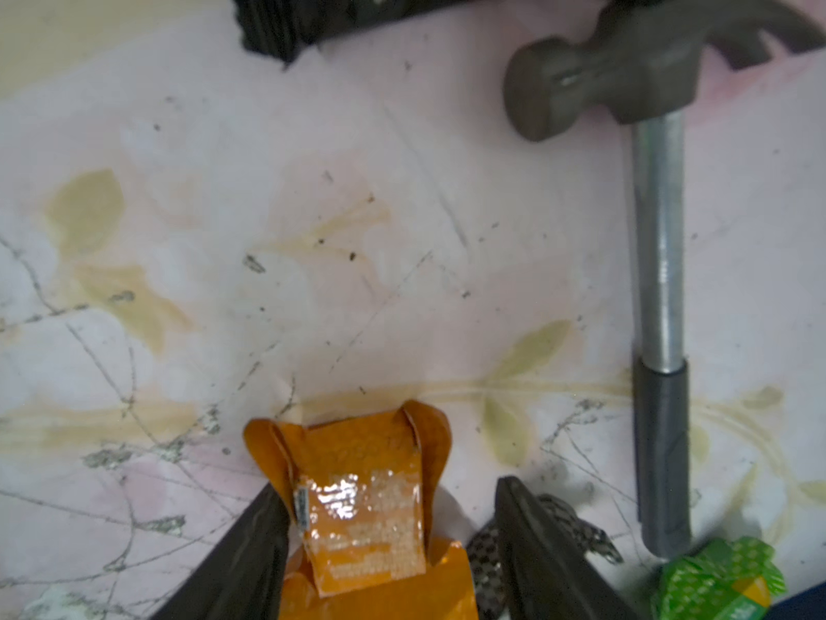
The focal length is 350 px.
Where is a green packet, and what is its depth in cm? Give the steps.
Location: (722, 584)
Edge pixels: (661, 578), (783, 578)
Size in the image = 783 − 661 = 122 px
Real size ≈ 4.9 cm
Distance from the camera = focal length × real size ÷ size in the image = 350 × 4.9 ÷ 122 = 14.1 cm
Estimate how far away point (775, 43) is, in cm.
8.7
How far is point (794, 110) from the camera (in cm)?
9.4
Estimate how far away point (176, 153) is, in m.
0.072
